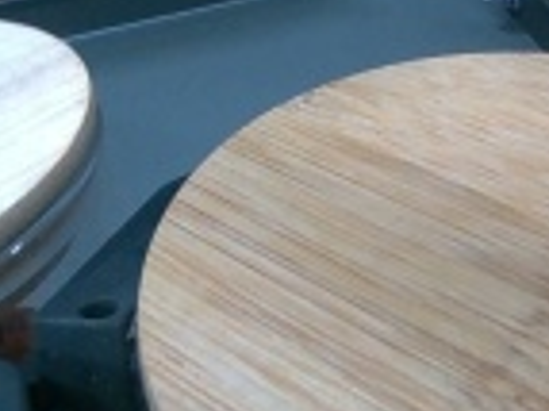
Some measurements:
What's the distance from my viewpoint to the spot at pixel 393,124? Tell me briefly. Answer: Close to 8.0 centimetres.
From the camera's point of view, which is nearer: the spot at pixel 71,40 or the spot at pixel 163,313? Tell me briefly. Answer: Should be the spot at pixel 163,313.
Tell me if the spot at pixel 447,44 is farther away than the spot at pixel 63,343. Answer: Yes
For this image, determine the depth of the spot at pixel 5,263. Tell me briefly. Answer: Estimated at 10.8 centimetres.
Are the camera and the spot at pixel 470,332 more than 11 centimetres apart? Answer: No
